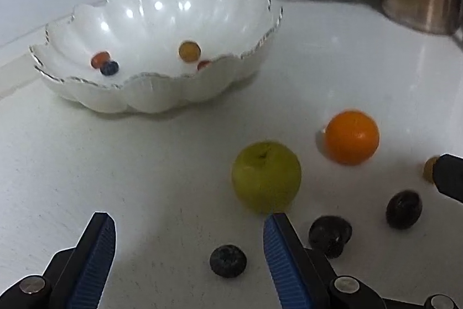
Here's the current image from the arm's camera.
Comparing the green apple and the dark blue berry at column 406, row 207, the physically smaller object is the dark blue berry.
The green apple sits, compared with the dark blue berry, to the left in the photo.
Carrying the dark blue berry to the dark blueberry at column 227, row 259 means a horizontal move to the left in the frame.
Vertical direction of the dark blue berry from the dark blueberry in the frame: up
